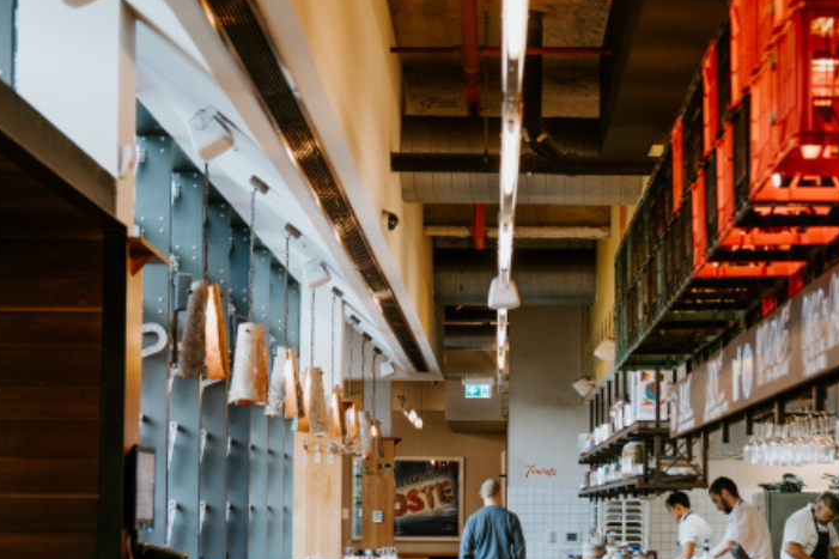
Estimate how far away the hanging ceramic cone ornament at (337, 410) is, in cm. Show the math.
Endpoints: (339, 385), (341, 442)
Actual size ~ 40.0 cm
Size in the image = sqrt((341 - 339)**2 + (442 - 385)**2) = 57 px
Focal length ~ 1230 px
Depth = focal length * actual size / size in the image = 1230 * 40.0 / 57 = 863.2 cm
